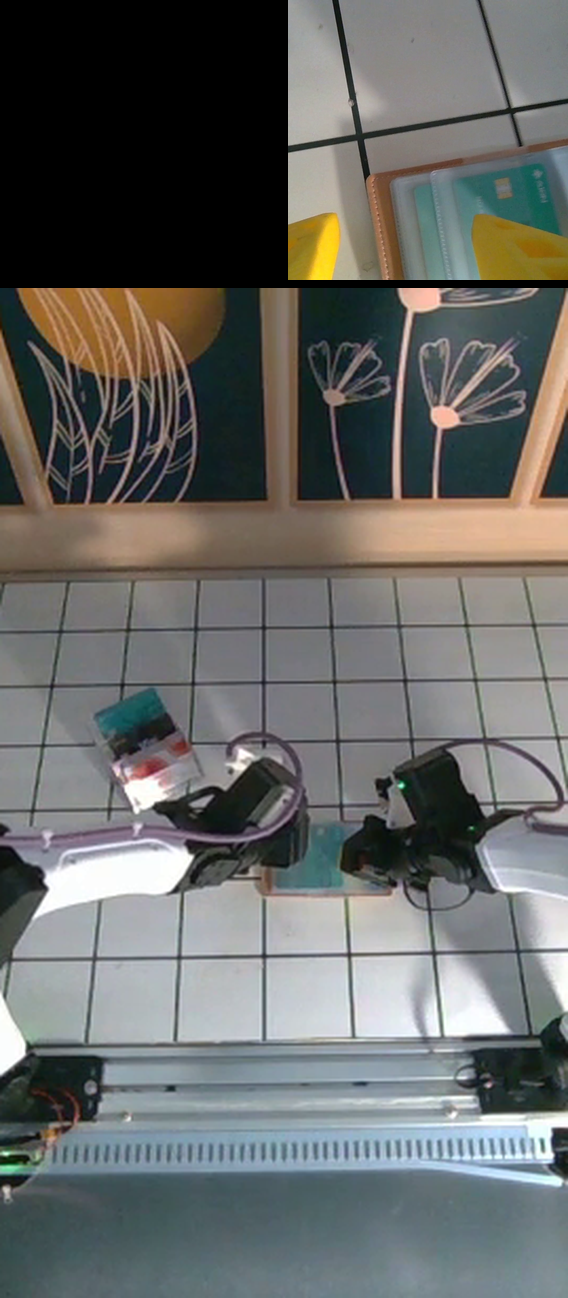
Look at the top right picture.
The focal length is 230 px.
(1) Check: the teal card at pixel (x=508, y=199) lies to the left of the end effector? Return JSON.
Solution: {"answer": false}
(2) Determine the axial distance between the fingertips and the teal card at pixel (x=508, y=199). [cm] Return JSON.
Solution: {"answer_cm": 3}
